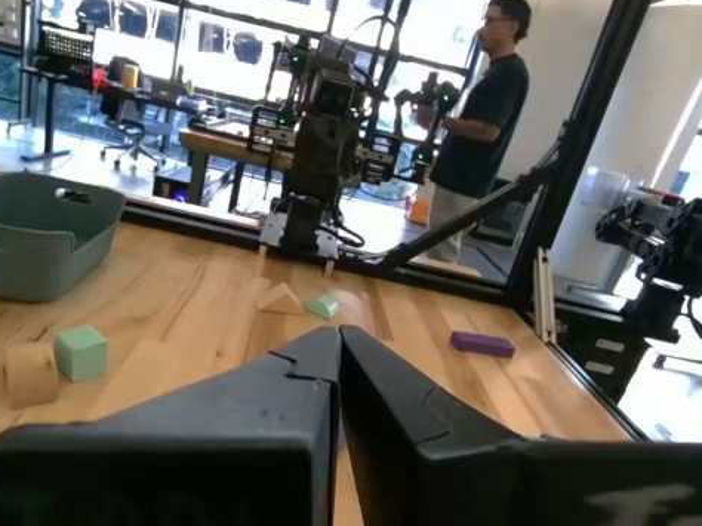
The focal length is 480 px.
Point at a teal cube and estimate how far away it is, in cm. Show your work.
Location: (82, 347)
Endpoints: (81, 326), (81, 380)
Apparent size = 380 - 326 = 54 px
Actual size ≈ 4.2 cm
Distance from the camera = focal length * actual size / apparent size = 480 * 4.2 / 54 = 37.3 cm
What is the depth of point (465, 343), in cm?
58.5
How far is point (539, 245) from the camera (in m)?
0.742
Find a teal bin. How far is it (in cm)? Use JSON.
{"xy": [6, 231], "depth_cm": 42.3}
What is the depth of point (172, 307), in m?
0.524
